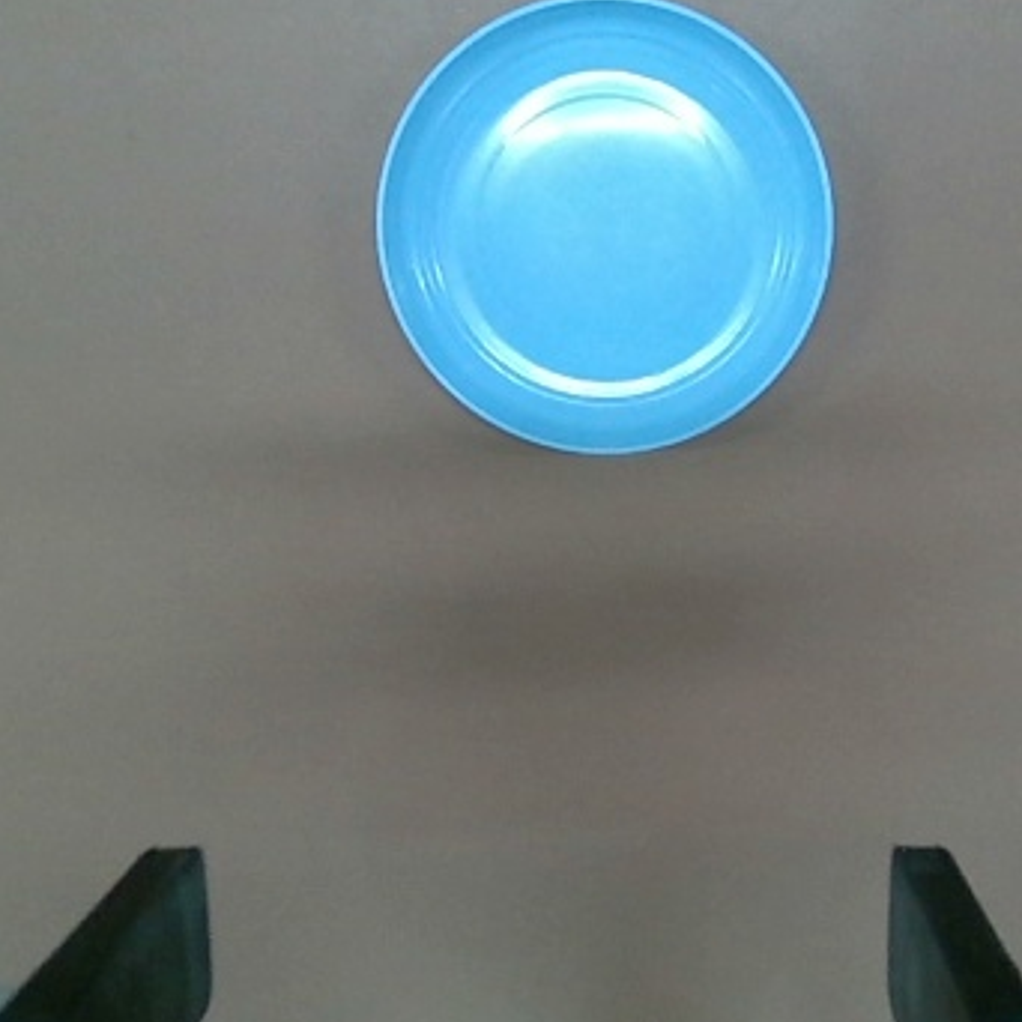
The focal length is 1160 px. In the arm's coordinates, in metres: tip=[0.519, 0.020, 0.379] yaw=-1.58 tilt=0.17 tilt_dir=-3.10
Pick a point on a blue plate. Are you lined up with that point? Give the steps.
Blue plate: at (605, 210)
Where the gripper would land: (594, 363)
Gap right in the image ≈ 0.006 m
Gap up in the image ≈ 0.069 m
Image right, in the arm's axes = (cos(yaw), sin(yaw)) = (cos(-1.58), sin(-1.58)) = (-0.009, -1.000)
Image up, in the arm's axes = (-sin(yaw), cos(yaw)) = (1.000, -0.009)
Move = gap right * image right + gap up * image up = 0.006 * (-0.009, -1.000) + 0.069 * (1.000, -0.009) = (0.069, -0.007) m
Target = tip + move = (0.519, 0.020) + (0.069, -0.007) = (0.588, 0.013) m
Length of the move = sqrt(0.069^2 + (-0.007)^2) = 0.069 m
Lined up (within 0.02 m)? 0.069 >= 0.02, so no
